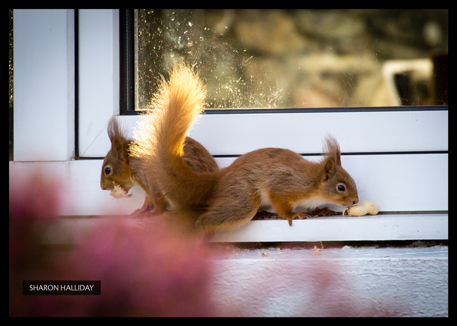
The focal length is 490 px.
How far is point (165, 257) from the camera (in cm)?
52.6
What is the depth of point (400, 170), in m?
0.649
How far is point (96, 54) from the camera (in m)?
0.650
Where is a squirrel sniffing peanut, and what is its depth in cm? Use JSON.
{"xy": [239, 177], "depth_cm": 59.2}
